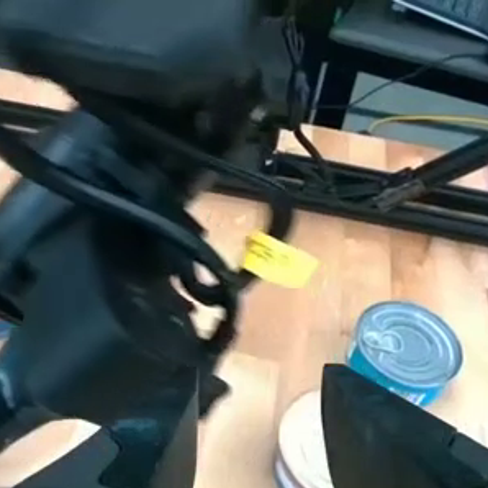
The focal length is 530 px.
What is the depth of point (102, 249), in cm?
15.8
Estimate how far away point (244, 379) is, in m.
0.423
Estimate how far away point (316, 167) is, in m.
0.587
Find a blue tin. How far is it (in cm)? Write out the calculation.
Position in the image: (405, 352)
Edge pixels: (357, 322), (453, 374)
Size in pixels = sqrt((453 - 357)^2 + (374 - 322)^2) = 109 px
Physical size ≈ 8.2 cm
Depth = focal length * physical size / size in pixels = 530 * 8.2 / 109 = 39.9 cm
